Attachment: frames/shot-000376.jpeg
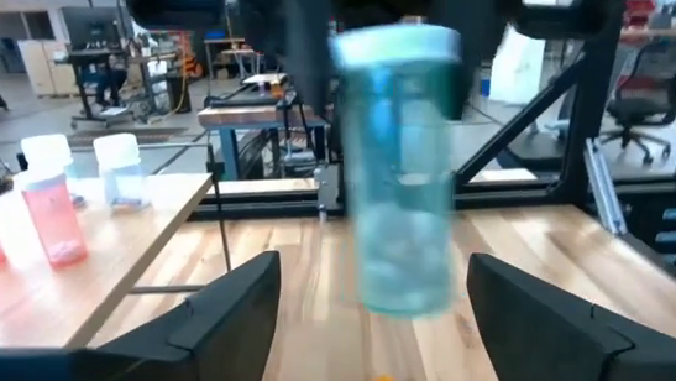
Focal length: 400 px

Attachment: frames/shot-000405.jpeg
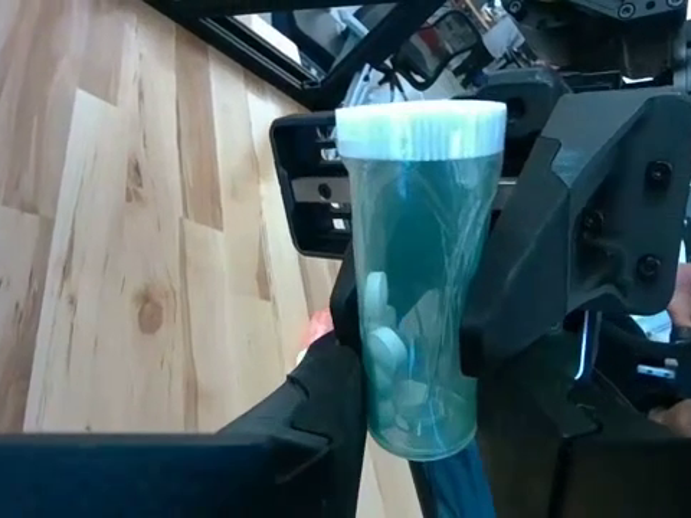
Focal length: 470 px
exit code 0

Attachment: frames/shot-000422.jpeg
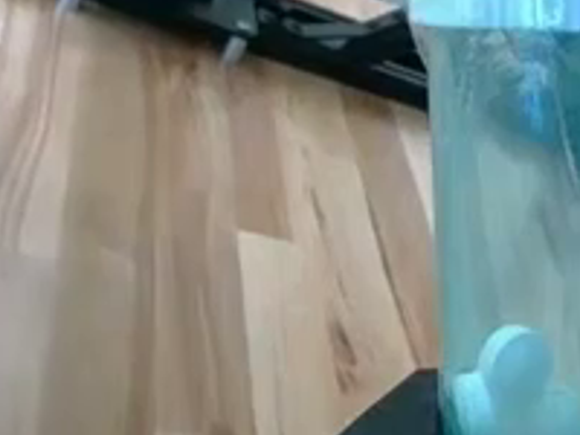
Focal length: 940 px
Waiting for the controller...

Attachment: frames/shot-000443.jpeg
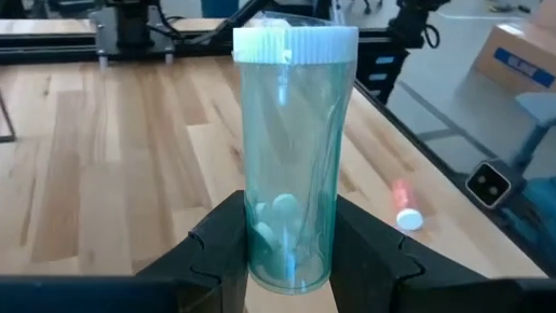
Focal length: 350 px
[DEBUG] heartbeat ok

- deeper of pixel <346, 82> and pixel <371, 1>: Pixel <371, 1>
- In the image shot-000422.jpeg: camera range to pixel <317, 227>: 0.559 m
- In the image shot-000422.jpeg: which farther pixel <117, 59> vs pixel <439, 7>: Pixel <117, 59>
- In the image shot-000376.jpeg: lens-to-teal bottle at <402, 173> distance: 0.093 m
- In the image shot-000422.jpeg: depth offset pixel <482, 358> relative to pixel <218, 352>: -0.366 m
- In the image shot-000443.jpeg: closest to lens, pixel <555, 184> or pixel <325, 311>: Pixel <325, 311>
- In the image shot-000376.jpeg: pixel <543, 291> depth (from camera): 0.080 m
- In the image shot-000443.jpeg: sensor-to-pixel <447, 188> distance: 0.472 m
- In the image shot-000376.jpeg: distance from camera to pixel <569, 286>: 0.458 m
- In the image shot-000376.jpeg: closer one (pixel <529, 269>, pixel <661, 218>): Pixel <529, 269>
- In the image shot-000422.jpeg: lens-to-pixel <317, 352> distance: 0.474 m
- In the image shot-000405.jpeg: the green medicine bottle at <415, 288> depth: 0.082 m
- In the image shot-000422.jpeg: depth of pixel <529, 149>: 0.077 m
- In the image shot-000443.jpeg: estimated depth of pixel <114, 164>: 0.403 m
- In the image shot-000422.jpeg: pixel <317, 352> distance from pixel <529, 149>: 0.404 m
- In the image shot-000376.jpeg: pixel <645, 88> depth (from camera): 3.327 m
